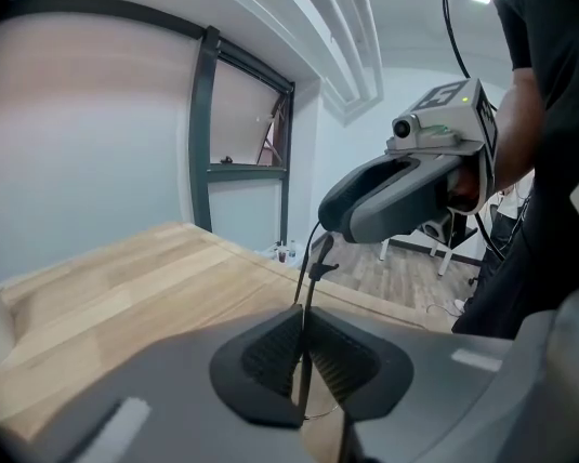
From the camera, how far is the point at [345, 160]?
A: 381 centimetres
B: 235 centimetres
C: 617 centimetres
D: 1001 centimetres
B
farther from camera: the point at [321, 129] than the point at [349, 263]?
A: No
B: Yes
A
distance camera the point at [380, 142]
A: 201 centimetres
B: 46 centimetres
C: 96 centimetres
A
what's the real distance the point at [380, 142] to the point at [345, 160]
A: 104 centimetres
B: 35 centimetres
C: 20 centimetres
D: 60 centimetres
D
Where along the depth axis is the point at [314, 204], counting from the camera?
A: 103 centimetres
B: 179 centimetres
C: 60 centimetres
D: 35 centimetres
B
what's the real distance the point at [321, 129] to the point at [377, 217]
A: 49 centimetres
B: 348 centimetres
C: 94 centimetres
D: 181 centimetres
D
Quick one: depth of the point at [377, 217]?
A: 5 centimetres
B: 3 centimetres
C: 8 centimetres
C
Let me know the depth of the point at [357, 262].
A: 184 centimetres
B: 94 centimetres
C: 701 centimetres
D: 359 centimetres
A
